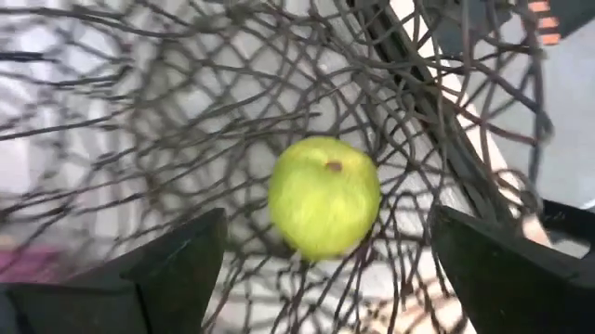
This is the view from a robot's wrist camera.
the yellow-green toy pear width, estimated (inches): 3.0
